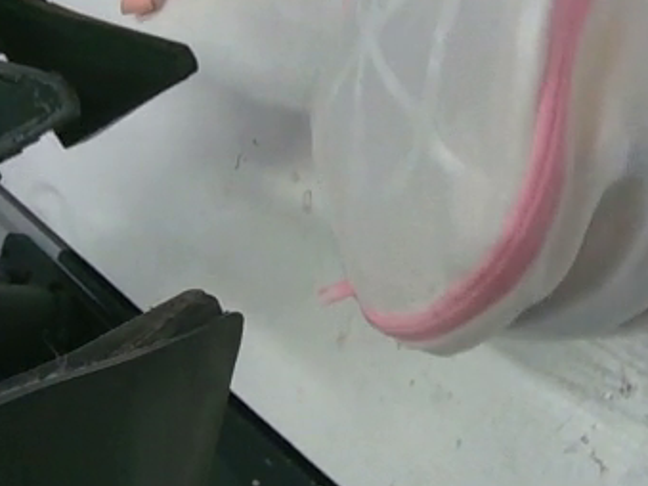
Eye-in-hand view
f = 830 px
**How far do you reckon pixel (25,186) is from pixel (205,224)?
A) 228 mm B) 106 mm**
A) 228 mm

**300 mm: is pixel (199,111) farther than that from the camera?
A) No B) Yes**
B) Yes

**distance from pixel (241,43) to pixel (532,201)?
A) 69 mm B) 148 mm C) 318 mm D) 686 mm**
C) 318 mm

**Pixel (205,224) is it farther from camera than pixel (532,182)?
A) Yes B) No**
A) Yes

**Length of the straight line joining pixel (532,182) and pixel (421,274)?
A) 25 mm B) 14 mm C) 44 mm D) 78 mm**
C) 44 mm

